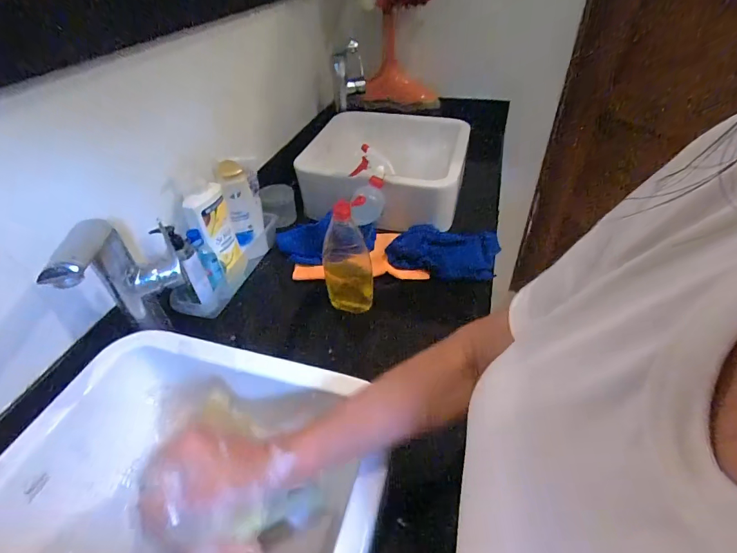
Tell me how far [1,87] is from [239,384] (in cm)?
49.2

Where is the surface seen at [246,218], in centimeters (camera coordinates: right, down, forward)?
(-25.2, -11.9, 79.5)

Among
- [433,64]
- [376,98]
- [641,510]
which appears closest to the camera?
[641,510]

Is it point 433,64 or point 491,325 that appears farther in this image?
point 433,64

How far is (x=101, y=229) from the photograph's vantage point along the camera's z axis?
458 mm

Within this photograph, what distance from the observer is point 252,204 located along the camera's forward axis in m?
0.819

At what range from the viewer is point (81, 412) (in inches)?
18.48

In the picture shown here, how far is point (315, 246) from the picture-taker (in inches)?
33.29

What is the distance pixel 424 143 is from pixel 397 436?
3.035ft

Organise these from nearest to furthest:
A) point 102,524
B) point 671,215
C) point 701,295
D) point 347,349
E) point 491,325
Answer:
point 701,295 < point 671,215 < point 491,325 < point 102,524 < point 347,349

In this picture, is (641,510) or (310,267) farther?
(310,267)

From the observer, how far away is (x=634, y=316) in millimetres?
202

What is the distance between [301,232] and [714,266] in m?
0.782

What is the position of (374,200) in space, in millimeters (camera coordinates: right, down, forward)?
(13, -164, 837)

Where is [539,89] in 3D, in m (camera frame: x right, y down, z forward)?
(0.504, -0.551, 1.135)

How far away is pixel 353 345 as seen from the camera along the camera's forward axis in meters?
0.815

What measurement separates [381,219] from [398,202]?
0.055 meters

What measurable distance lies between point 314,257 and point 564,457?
689 millimetres

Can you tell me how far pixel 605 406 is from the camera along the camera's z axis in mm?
192

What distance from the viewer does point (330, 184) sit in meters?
0.879

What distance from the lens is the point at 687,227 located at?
19.7 centimetres

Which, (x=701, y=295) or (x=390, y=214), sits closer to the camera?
(x=701, y=295)

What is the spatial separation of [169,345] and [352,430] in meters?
0.299
